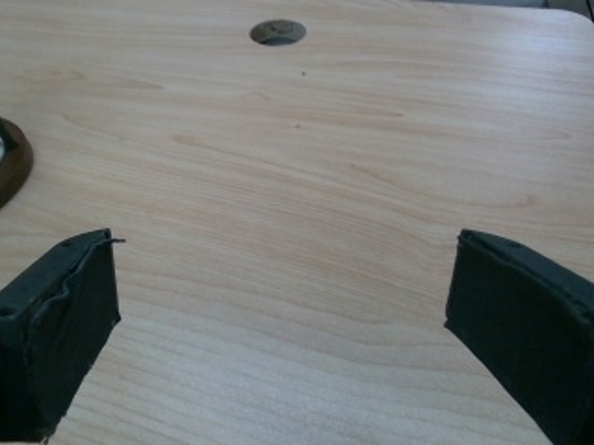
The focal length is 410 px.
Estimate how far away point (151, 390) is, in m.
0.164
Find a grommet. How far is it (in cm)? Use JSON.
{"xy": [277, 32], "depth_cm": 35.4}
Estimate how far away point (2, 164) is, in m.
0.246
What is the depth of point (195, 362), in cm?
17.0
